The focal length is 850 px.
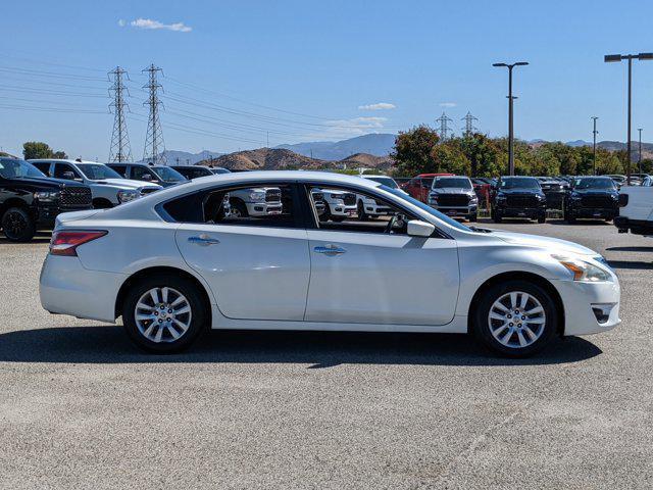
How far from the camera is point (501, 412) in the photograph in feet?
18.9

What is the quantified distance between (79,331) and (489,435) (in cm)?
498

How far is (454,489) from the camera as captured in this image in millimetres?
4355

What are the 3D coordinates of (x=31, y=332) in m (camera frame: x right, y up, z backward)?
(-3.00, -0.89, -8.61)

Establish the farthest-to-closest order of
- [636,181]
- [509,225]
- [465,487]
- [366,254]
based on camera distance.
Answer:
1. [636,181]
2. [509,225]
3. [366,254]
4. [465,487]

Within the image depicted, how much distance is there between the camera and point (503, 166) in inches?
2746

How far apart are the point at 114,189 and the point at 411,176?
48.6m

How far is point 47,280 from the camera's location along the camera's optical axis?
758 centimetres

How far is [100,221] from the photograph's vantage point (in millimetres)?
7629

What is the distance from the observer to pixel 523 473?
459cm

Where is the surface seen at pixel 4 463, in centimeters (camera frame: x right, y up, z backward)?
(-180, -122, -474)

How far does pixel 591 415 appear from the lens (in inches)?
223

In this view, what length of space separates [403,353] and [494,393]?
150cm

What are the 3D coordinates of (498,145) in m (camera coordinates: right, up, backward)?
(15.19, 8.79, -75.00)

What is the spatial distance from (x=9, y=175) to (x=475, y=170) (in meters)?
53.9

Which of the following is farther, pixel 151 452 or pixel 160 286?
pixel 160 286

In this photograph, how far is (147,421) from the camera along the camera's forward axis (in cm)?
554

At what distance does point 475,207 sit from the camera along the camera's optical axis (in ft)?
102

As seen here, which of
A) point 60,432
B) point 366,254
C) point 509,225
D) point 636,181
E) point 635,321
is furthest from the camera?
point 636,181

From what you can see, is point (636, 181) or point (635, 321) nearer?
point (635, 321)

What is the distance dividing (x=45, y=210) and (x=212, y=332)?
11.8 meters

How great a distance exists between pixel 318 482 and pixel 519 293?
3.44 meters

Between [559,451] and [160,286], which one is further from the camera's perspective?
[160,286]
